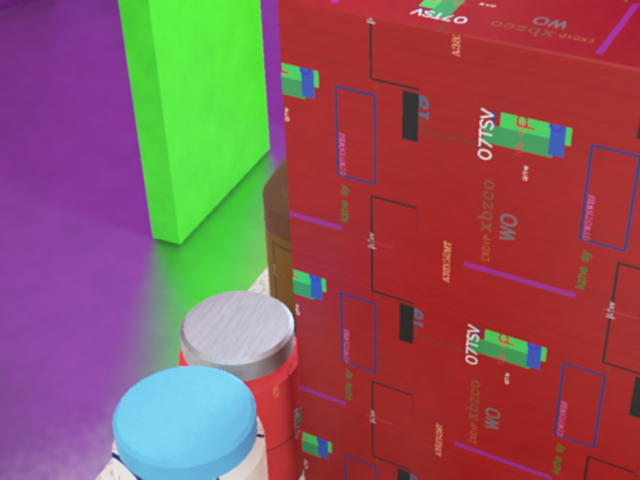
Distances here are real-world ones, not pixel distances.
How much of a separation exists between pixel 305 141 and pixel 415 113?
0.06 metres

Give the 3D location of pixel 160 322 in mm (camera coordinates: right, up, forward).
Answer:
(-253, -131, 1763)

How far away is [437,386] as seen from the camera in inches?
19.32

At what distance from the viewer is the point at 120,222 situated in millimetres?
1996

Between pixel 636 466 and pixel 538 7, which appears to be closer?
pixel 538 7

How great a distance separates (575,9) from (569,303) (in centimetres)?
11.2

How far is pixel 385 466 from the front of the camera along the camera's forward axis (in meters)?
0.54

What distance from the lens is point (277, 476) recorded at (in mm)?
575

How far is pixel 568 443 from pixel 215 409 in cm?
15.2

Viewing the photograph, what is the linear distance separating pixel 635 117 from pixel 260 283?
15.86 inches

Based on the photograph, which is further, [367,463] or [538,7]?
[367,463]

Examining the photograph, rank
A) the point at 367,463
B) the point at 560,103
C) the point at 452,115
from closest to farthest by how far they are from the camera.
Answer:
the point at 560,103 < the point at 452,115 < the point at 367,463

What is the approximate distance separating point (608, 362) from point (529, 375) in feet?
0.12

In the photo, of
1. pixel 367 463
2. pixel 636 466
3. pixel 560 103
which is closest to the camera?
pixel 560 103

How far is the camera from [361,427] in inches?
20.92

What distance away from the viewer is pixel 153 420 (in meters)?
0.48

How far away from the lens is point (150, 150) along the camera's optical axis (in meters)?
1.84

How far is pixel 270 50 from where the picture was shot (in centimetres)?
255.0

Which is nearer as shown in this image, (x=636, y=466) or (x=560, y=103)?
(x=560, y=103)

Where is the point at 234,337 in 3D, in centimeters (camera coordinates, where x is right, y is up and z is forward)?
(-4.2, -4.7, 54.0)

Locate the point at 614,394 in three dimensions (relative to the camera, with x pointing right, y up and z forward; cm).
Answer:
(11.8, -6.2, 44.3)

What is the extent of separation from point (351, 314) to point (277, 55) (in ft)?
6.85

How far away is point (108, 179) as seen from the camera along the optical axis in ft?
6.94
